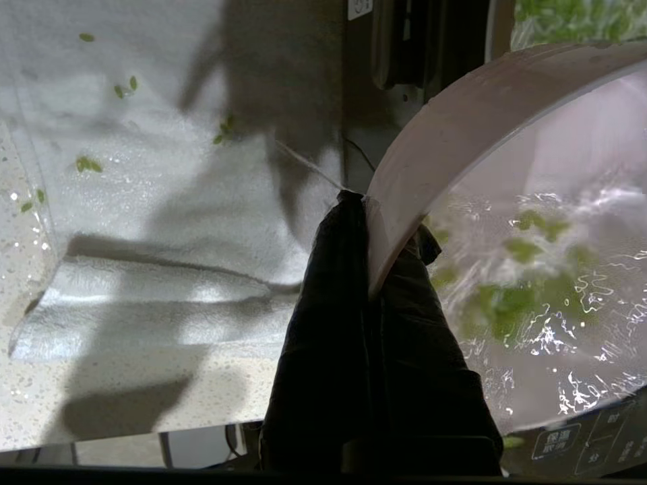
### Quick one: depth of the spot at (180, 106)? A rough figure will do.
282mm.

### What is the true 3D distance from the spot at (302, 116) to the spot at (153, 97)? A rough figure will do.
96mm.

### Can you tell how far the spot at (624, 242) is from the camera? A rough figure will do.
152mm.

